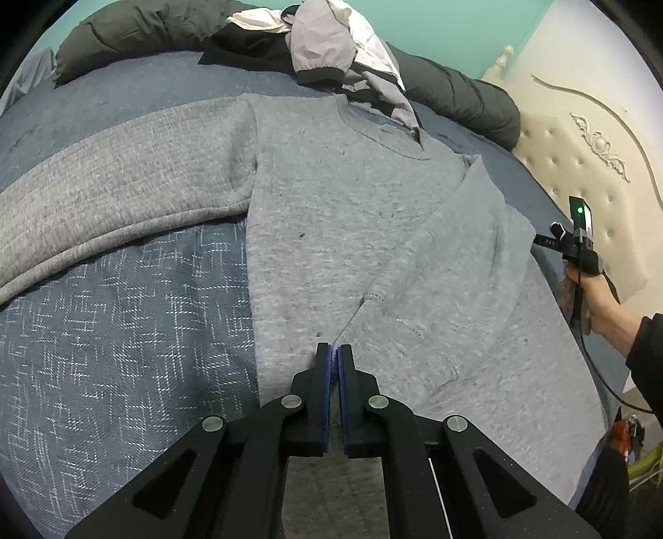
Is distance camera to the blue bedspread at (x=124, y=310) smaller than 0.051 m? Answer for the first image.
No
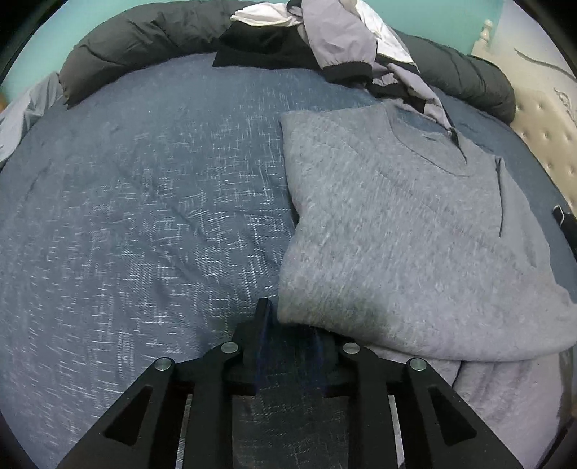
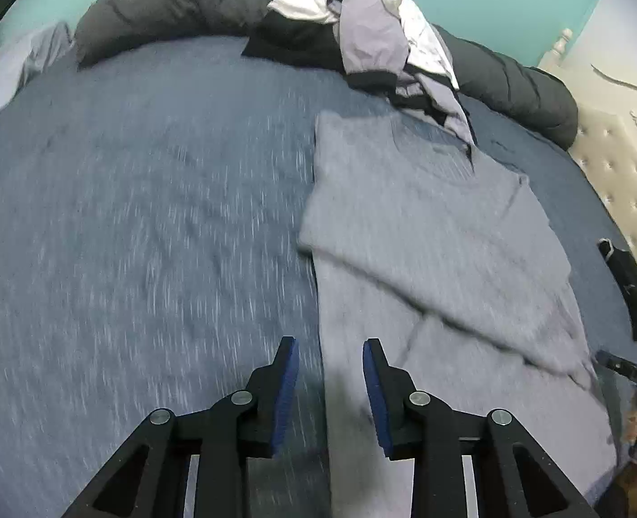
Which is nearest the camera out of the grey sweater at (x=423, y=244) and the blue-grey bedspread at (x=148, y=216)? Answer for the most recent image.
The blue-grey bedspread is nearer the lens.
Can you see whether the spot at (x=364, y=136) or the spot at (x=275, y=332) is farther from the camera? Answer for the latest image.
The spot at (x=364, y=136) is deeper.
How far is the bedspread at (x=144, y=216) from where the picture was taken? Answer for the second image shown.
0.138 m, roughly.
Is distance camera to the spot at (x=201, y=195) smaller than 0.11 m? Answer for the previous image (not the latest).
No
